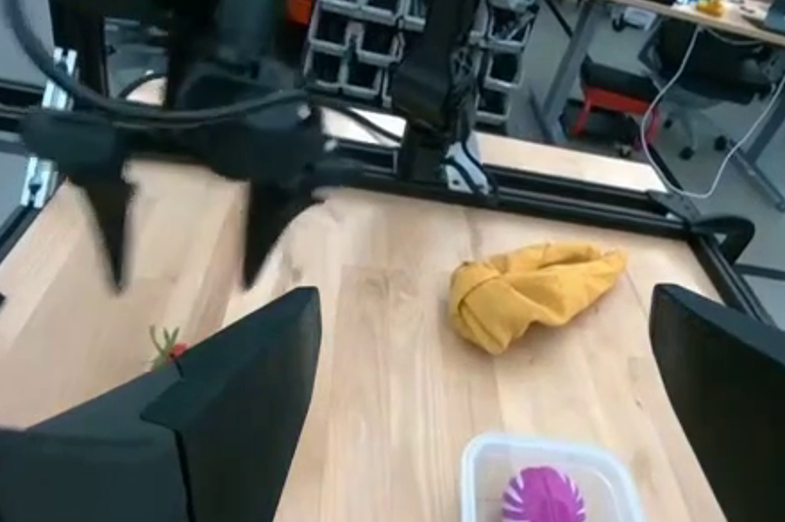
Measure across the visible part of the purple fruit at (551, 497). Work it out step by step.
Actual size ≈ 5.1 cm
Endpoints: (503, 497), (582, 497)
Size in pixels = 582 - 503 = 79 px
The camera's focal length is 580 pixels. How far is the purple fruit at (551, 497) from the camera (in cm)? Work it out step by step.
Distance from the camera = focal length × actual size / size in pixels = 580 × 5.1 / 79 = 37.4 cm
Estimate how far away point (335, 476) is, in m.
0.400
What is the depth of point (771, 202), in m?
2.873
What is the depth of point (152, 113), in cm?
29.0
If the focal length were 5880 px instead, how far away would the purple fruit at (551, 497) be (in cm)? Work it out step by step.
Distance from the camera = focal length × actual size / size in pixels = 5880 × 5.1 / 79 = 379.6 cm
